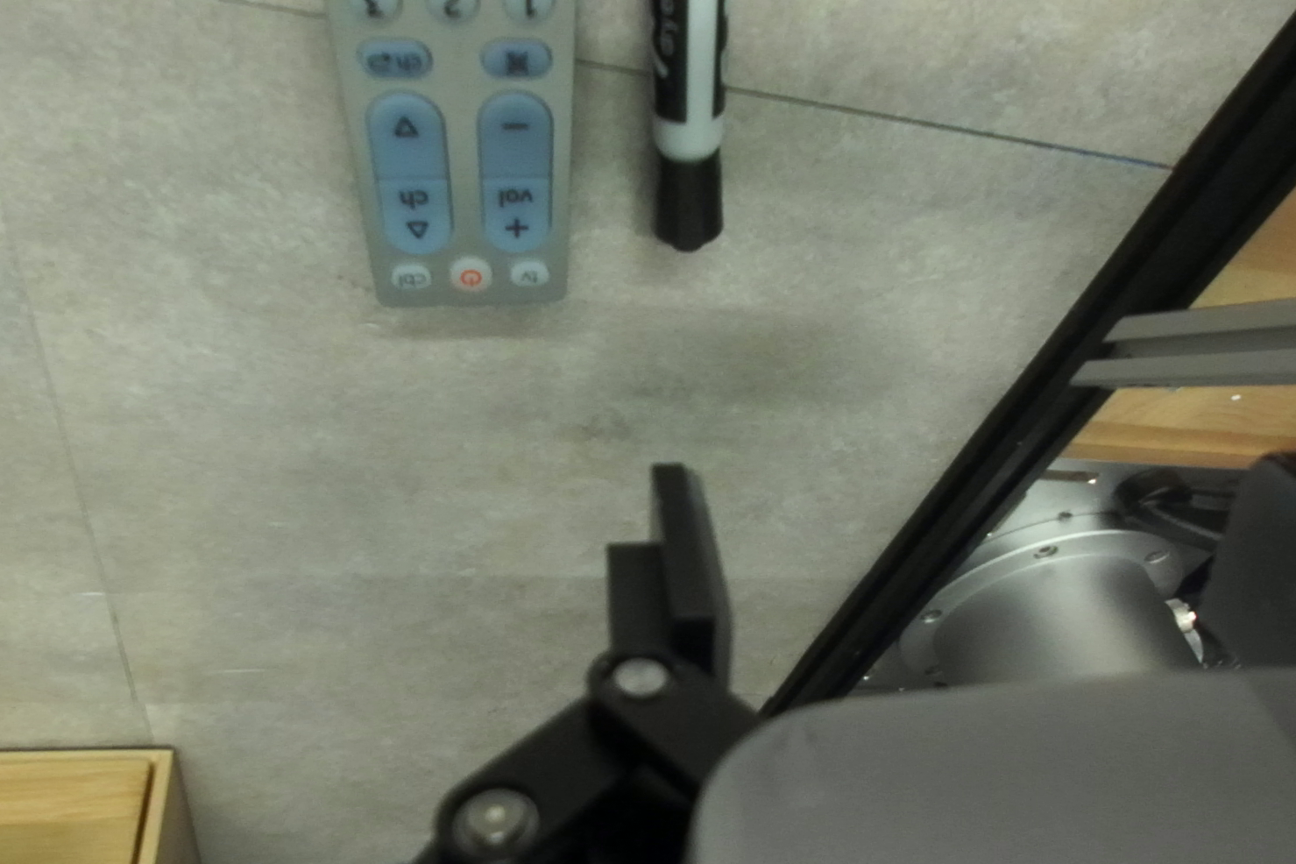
Taking depth into account, what's the distance between the remote at (455,67) and the black cap at (689,179) (centimeters)? A rough figure will do. Just the number.
6
How long does the black cap at (689,179) measure from end to end (centimeters)? A rough figure will do. Just the number.
2
Compare the depth of the black cap at (689,179) and the remote at (455,67); which is closer to the camera?
remote
